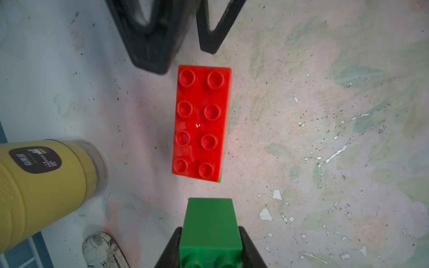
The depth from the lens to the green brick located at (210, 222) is 8.4 centimeters.
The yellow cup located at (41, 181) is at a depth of 16.4 centimeters.
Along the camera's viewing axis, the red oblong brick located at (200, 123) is 8.9 centimeters out.
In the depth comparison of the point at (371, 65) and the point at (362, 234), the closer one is the point at (371, 65).
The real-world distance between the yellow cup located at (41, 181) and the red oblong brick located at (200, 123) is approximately 19.9 centimeters.
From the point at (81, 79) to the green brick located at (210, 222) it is 29.8 centimeters.
